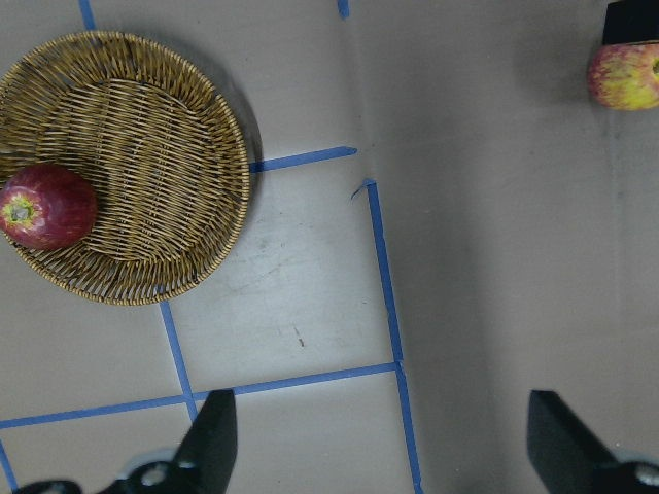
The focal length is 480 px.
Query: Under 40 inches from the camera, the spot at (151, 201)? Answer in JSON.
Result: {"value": true}
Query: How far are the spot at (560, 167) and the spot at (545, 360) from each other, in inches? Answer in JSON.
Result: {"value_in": 8.3}
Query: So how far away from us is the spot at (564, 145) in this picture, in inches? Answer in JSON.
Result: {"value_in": 18.4}
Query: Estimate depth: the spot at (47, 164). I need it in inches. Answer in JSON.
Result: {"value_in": 17.0}
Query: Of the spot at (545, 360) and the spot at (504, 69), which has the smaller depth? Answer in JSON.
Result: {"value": "spot at (504, 69)"}
